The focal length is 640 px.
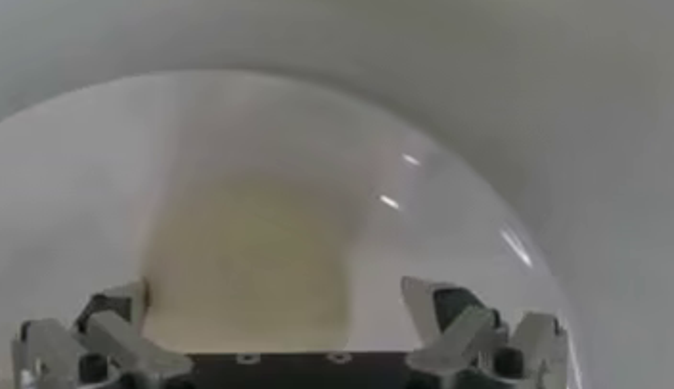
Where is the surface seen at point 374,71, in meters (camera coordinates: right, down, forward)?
(0.014, -0.048, 0.251)

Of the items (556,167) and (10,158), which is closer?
(10,158)

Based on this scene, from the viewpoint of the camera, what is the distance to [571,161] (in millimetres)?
280

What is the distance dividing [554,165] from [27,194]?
208 mm

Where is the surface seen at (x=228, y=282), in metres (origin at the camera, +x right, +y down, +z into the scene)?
(-0.041, 0.032, 0.235)

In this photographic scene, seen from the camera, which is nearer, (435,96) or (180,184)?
(180,184)

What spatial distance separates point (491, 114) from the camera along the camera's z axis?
267 mm

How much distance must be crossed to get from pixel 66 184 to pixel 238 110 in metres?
0.066

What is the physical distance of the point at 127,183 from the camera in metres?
0.216

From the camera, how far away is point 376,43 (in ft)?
0.822

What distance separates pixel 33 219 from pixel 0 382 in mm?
60

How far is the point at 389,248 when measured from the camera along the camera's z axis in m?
0.244

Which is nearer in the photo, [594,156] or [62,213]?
[62,213]

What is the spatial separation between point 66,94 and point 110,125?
0.058ft

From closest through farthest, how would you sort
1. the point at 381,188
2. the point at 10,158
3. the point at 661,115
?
the point at 10,158 < the point at 381,188 < the point at 661,115

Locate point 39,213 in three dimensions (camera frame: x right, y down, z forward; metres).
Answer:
(-0.104, 0.007, 0.212)

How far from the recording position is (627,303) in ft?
0.962

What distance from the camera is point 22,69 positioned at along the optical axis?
0.214 m

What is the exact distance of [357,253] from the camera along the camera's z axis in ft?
0.800

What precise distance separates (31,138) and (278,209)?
0.090 meters

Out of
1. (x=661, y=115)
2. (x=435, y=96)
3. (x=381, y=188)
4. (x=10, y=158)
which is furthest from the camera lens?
(x=661, y=115)

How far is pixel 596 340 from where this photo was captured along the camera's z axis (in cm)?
28.9
